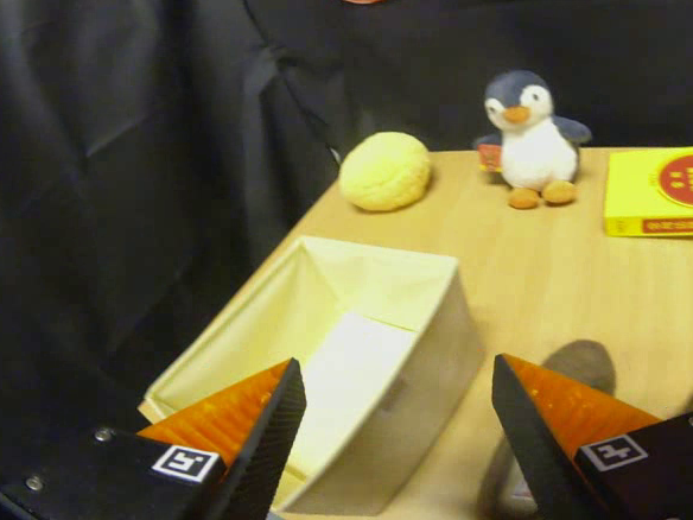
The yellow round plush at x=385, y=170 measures 153 millimetres across.
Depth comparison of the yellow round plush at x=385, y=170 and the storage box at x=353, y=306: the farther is the yellow round plush.
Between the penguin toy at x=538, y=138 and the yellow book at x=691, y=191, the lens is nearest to the yellow book.
